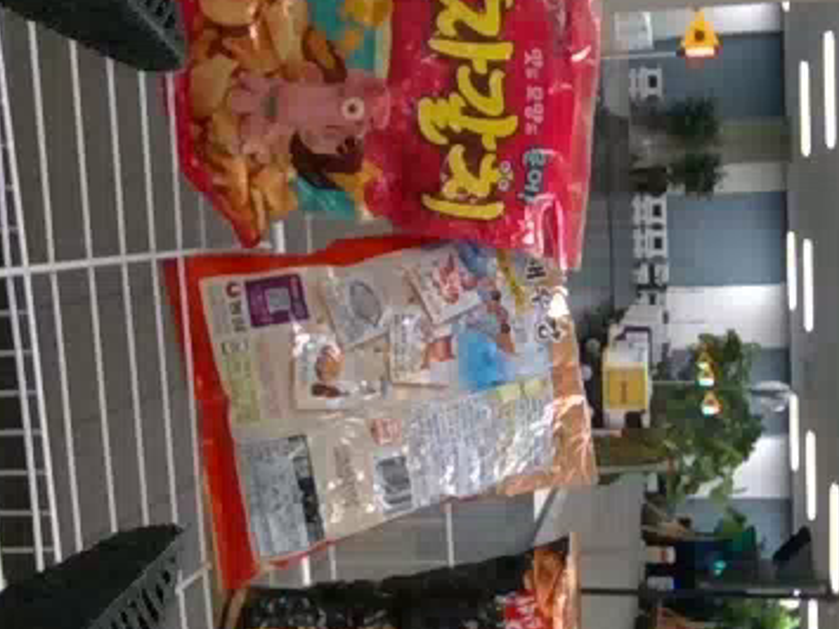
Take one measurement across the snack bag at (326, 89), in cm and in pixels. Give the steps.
True size ≈ 21.2 cm
Edges: (178, 81), (593, 106)
Size in the image = √((593 - 178)² + (106 - 81)²) = 416 px
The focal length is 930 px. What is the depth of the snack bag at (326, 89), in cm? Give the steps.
Distance from the camera = focal length · true size / size in the image = 930 · 21.2 / 416 = 47.4 cm
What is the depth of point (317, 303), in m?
0.479
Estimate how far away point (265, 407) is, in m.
0.461
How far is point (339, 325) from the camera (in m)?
0.482
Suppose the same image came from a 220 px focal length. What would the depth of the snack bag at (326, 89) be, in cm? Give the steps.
Distance from the camera = focal length · true size / size in the image = 220 · 21.2 / 416 = 11.2 cm
